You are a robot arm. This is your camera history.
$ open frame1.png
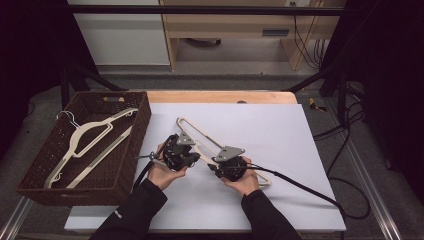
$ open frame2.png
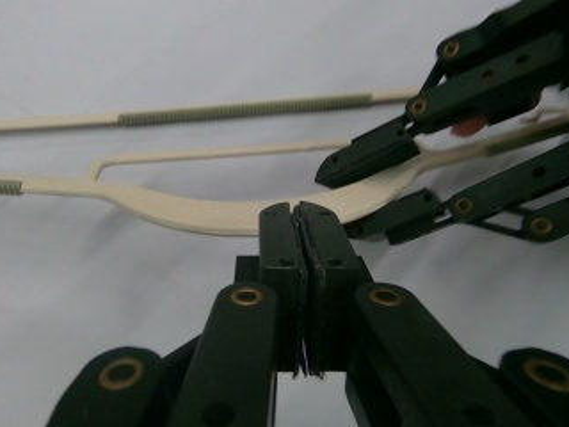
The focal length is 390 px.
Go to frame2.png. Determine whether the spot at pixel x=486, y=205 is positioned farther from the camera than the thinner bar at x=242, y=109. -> no
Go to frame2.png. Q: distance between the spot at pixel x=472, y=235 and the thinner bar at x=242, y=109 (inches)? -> 5.7 inches
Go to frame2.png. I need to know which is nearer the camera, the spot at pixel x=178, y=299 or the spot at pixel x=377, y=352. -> the spot at pixel x=377, y=352
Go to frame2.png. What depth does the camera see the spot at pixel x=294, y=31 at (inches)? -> 10.4 inches
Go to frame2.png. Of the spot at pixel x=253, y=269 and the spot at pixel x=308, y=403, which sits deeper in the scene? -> the spot at pixel x=308, y=403
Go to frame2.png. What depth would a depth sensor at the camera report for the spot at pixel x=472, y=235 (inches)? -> 8.2 inches
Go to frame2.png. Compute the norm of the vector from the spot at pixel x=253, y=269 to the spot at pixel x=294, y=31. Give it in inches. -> 8.9 inches
